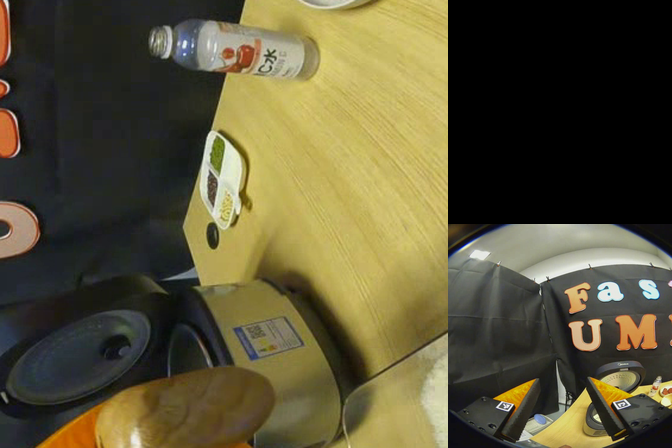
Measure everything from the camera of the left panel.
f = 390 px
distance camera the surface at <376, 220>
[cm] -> It's about 38.4 cm away.
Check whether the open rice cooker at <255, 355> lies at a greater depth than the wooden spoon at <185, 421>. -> yes
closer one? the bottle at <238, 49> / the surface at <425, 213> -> Going with the surface at <425, 213>.
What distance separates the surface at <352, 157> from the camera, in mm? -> Depth: 410 mm.
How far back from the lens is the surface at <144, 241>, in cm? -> Roughly 104.6 cm.
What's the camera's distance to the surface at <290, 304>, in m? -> Roughly 0.405 m from the viewpoint.
